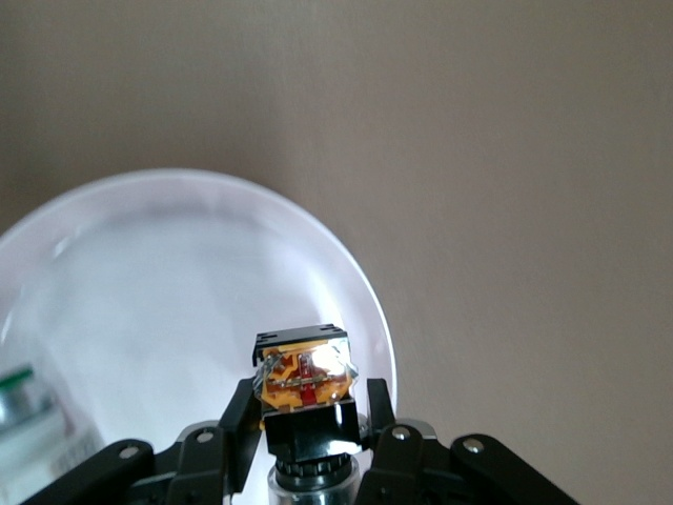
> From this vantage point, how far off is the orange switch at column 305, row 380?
13.7 cm
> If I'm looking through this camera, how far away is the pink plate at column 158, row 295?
17.2 cm
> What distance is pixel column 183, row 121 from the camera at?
18.1 cm
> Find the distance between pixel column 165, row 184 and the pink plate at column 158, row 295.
4.7 cm
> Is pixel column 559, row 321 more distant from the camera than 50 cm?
no
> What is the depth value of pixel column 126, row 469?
10.2 cm
